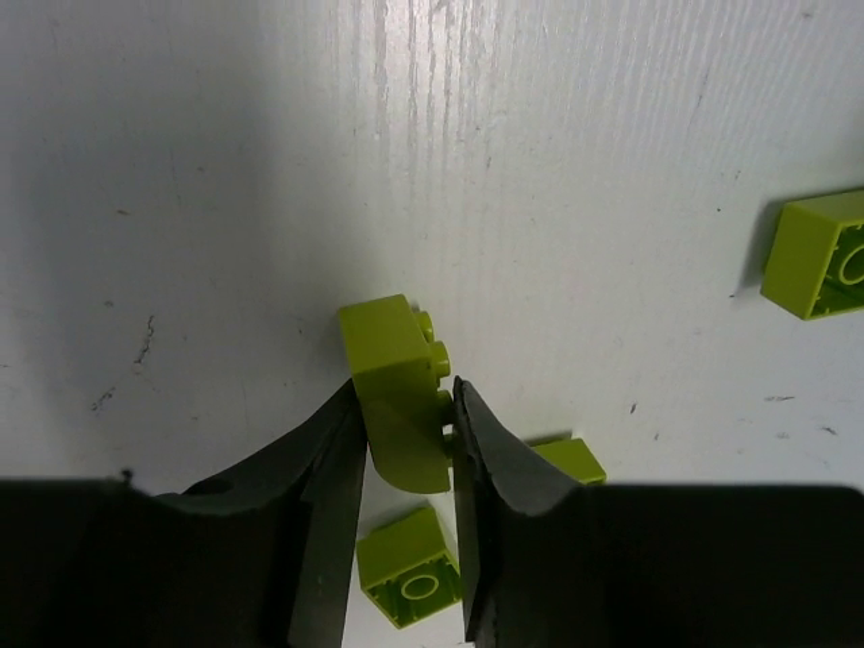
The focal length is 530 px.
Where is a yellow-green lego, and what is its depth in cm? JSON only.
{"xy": [814, 270], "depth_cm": 15.3}
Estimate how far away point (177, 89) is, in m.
0.111
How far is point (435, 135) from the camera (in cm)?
12.8
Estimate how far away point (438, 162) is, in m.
0.132
